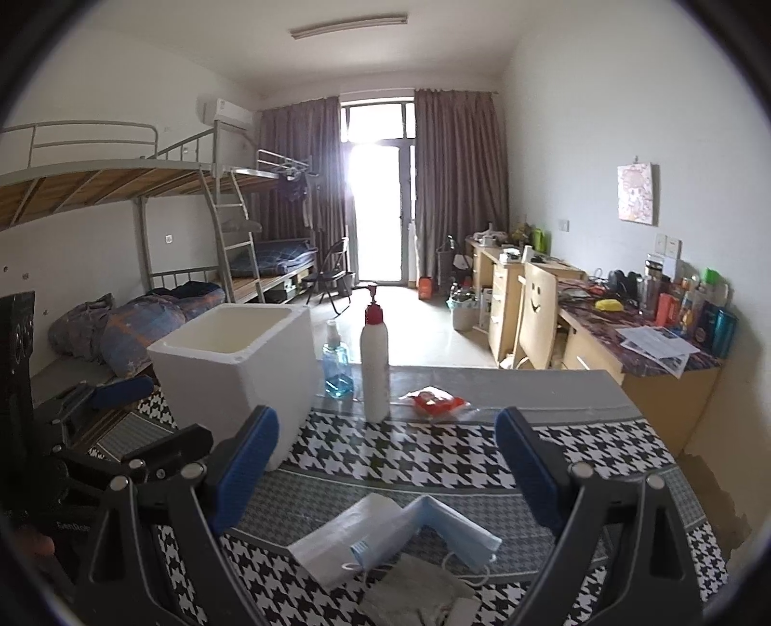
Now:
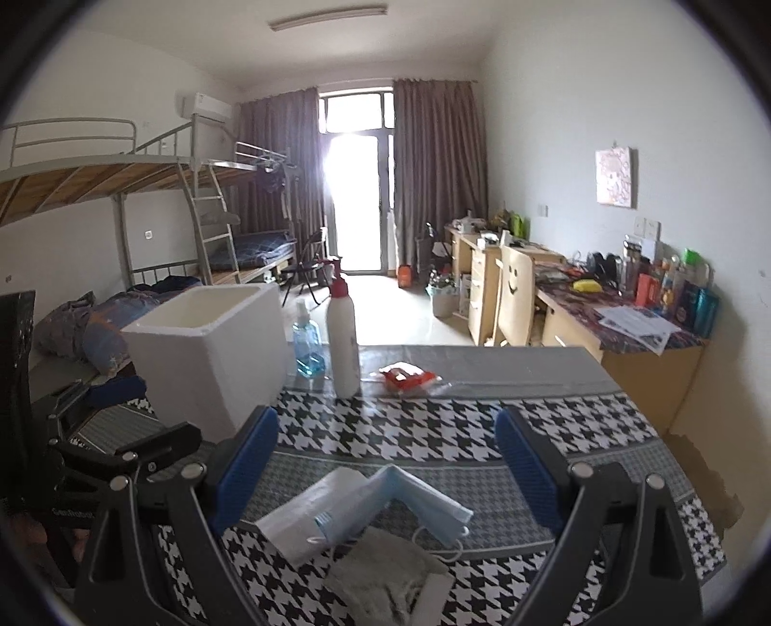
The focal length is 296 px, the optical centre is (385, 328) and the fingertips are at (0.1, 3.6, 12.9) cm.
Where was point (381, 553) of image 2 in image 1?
[412, 579]
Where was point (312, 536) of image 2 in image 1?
[346, 562]
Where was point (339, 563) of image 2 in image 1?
[374, 588]
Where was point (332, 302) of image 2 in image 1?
[366, 328]
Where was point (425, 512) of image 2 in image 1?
[456, 540]
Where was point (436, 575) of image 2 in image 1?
[464, 599]
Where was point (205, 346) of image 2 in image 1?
[239, 374]
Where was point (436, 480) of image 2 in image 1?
[465, 507]
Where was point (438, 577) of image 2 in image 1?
[466, 601]
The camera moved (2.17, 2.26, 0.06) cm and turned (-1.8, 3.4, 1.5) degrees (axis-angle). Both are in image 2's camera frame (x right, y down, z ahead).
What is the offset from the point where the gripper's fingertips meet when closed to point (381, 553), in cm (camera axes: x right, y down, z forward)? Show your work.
In image 1: (412, 579)
Lens distortion: too large to triangulate
Depth ≈ 18.6 cm
Right of the camera ≈ -0.4 cm
Down from the camera ≈ 18.0 cm
From the fingertips = (right, down, depth) - fingertips = (-0.4, 18.0, 18.6) - (0.1, 3.6, 12.9) = (-0.5, 14.4, 5.7) cm
Between the fingers? no
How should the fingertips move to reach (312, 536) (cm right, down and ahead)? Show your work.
In image 1: (346, 562)
Lens distortion: too large to triangulate
Depth ≈ 20.2 cm
Right of the camera ≈ -6.3 cm
Down from the camera ≈ 17.9 cm
From the fingertips = (right, down, depth) - fingertips = (-6.3, 17.9, 20.2) - (0.1, 3.6, 12.9) = (-6.4, 14.3, 7.3) cm
Between the fingers? no
